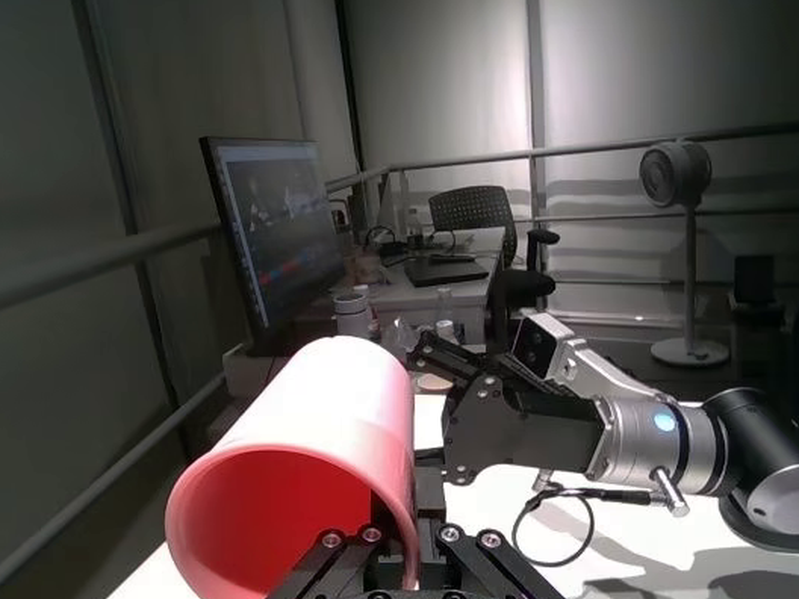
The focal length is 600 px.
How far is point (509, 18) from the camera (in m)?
2.90
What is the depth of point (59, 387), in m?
1.12
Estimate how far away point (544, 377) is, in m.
0.48
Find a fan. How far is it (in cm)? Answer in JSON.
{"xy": [674, 168], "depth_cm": 241.2}
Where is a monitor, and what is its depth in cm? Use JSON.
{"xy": [267, 182], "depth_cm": 122.5}
